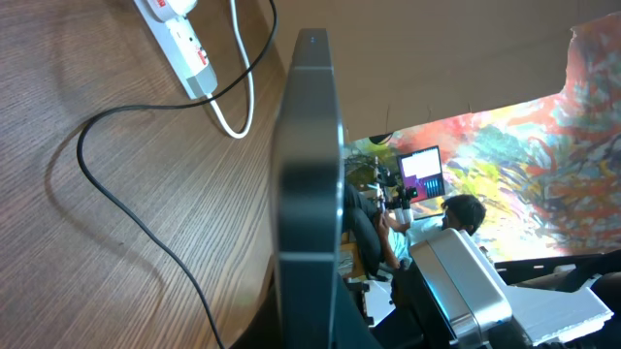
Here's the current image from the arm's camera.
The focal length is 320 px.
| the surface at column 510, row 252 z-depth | 279.9 cm |
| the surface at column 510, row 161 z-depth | 243.3 cm |
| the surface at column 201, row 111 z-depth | 45.0 cm |
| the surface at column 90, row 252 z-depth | 26.7 cm |
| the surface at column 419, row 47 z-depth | 74.9 cm |
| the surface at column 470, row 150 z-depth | 245.5 cm |
